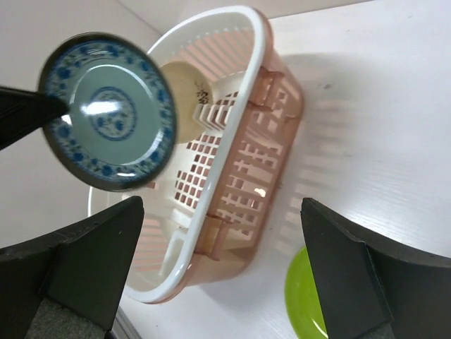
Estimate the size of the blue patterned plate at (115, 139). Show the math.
True size ≈ 14.8 cm
Edge pixels: (99, 33), (117, 190)
Size in pixels = sqrt((117 - 99)^2 + (190 - 33)^2) = 158 px
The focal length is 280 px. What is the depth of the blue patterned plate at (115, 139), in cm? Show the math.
Depth = focal length * true size / size in pixels = 280 * 14.8 / 158 = 26.2 cm
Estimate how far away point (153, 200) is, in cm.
56.9
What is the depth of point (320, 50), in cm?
45.7
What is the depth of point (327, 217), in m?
0.110
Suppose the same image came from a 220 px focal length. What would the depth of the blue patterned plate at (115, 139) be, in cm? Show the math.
Depth = focal length * true size / size in pixels = 220 * 14.8 / 158 = 20.6 cm
